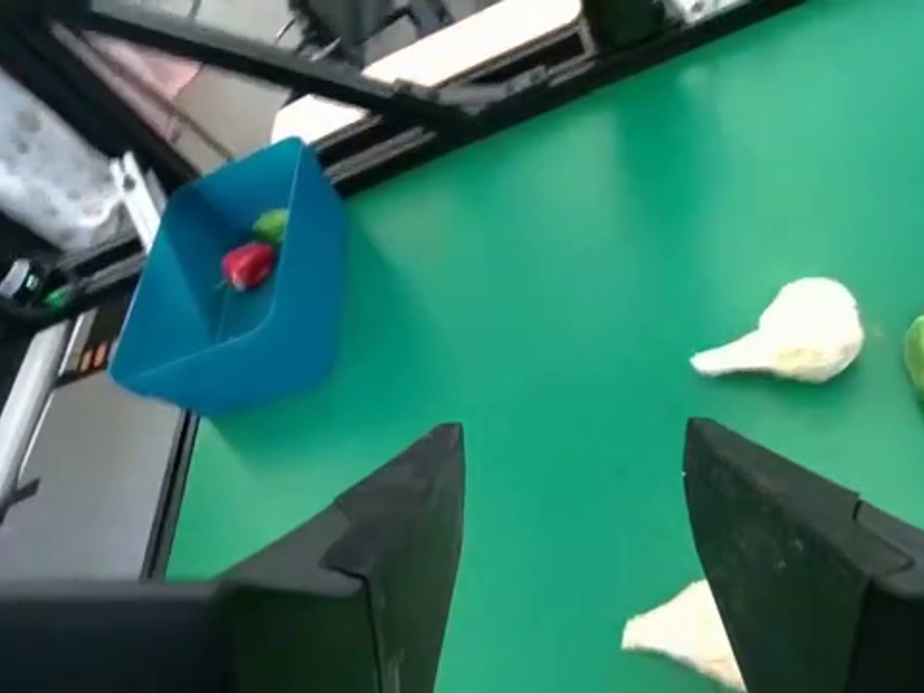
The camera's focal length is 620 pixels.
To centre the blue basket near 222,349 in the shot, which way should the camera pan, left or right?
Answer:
Left
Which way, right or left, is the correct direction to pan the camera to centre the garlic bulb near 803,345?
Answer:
Right
